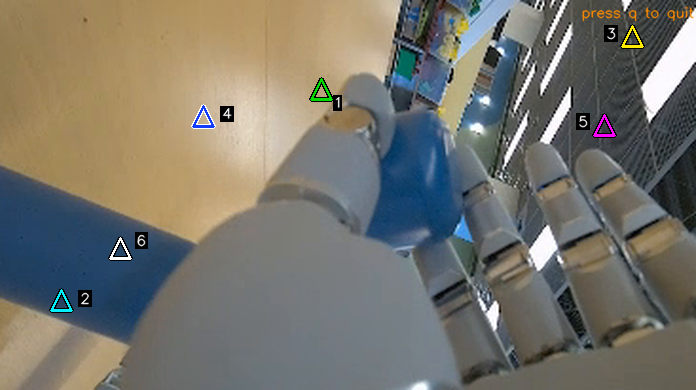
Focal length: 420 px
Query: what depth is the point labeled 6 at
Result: 0.284 m.
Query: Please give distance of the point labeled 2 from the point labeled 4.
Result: 0.394 m.
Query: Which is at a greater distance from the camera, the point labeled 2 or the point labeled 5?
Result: The point labeled 5.
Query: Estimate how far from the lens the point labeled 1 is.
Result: 1.076 m.
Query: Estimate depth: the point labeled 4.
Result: 0.641 m.
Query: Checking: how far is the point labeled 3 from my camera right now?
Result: 4.466 m.
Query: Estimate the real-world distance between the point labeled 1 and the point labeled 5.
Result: 4.415 m.
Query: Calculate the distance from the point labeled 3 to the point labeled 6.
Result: 5.675 m.
